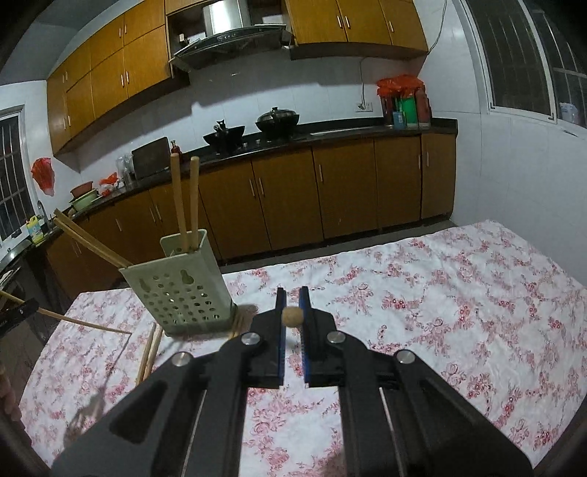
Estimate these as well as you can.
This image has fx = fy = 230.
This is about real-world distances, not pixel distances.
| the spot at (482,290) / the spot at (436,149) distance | 57.9 inches |
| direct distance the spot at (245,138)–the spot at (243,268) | 41.1 inches |
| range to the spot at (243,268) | 61.5 inches |
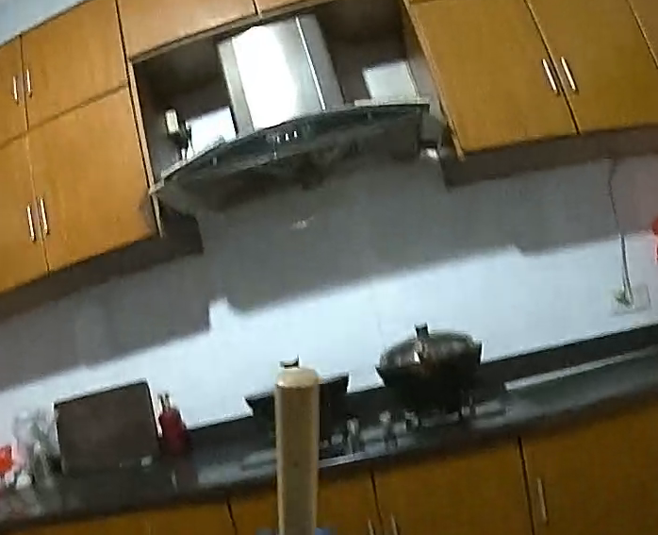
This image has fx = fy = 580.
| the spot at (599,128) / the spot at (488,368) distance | 33.9 inches |
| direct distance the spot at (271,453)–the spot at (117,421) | 27.8 inches |
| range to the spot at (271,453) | 62.2 inches |
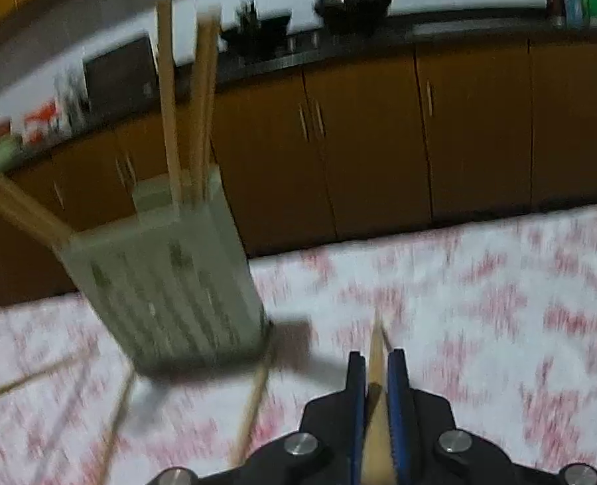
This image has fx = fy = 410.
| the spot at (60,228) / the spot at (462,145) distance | 53.6 inches |
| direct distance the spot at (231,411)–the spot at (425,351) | 5.9 inches |
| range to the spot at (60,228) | 9.9 inches |
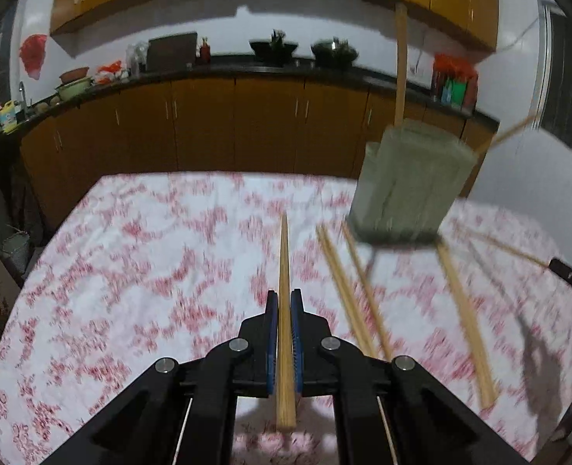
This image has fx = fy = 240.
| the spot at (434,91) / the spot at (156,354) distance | 89.3 inches |
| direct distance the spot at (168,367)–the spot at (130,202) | 12.5 inches |
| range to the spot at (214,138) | 51.1 inches |
